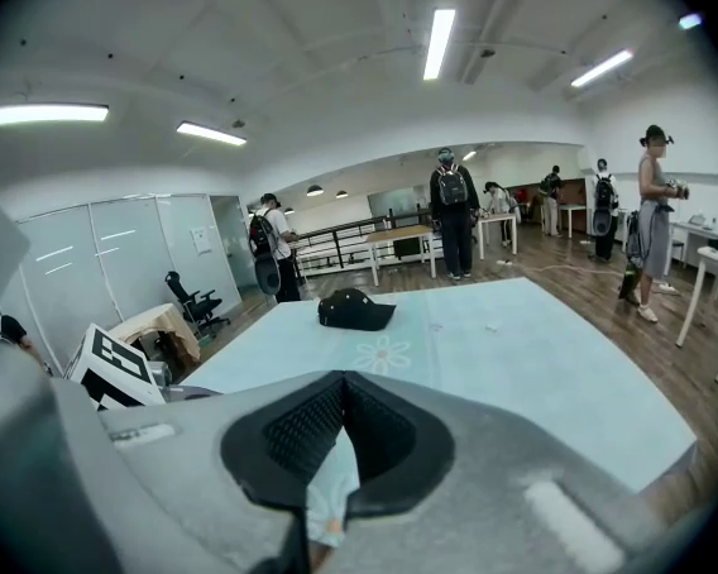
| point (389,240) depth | 2.6m. |
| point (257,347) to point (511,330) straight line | 0.8m. |
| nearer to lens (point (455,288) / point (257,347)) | Point (257,347). |
